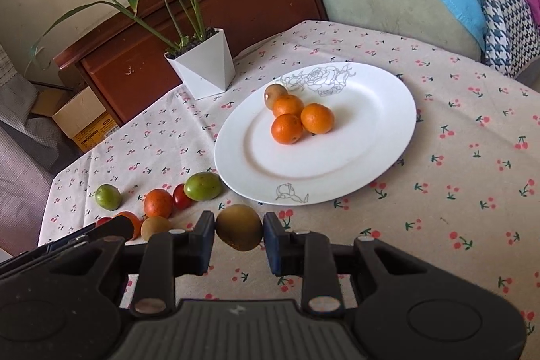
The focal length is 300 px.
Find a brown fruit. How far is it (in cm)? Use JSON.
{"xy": [275, 90], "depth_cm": 31.5}
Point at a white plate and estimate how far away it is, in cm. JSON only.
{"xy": [372, 104], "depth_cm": 26.8}
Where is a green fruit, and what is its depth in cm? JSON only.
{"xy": [201, 185], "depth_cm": 26.4}
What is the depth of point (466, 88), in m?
0.225
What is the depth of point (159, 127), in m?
0.444
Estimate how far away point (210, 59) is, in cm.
40.9
